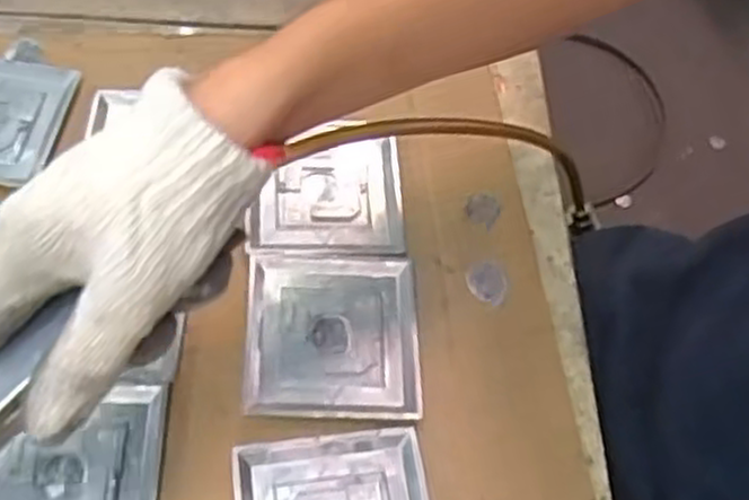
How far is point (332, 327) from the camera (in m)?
0.457
